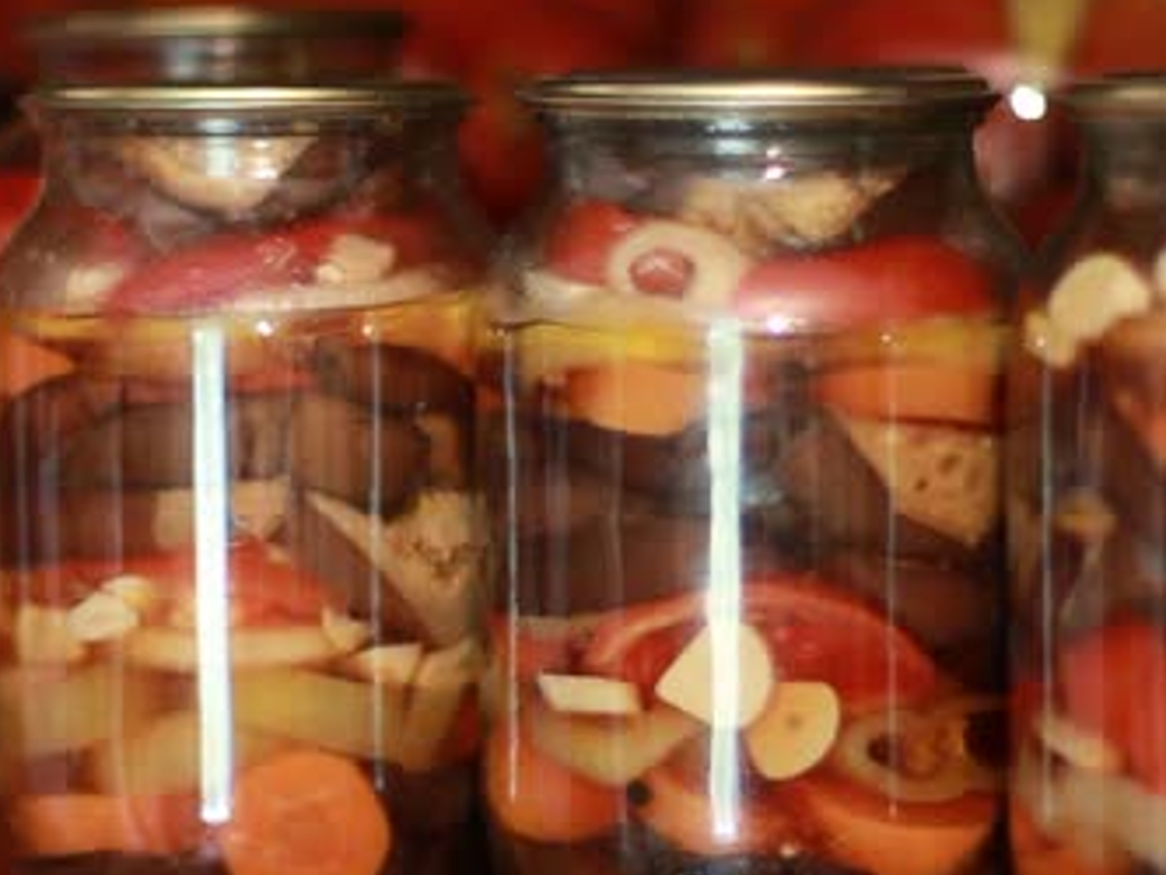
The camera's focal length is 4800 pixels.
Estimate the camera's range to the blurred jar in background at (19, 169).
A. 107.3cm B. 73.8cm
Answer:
A.
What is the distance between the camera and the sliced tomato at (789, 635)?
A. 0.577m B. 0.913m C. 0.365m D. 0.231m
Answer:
B.
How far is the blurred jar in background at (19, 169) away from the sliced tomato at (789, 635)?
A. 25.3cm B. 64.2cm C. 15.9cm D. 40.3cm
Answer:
A.
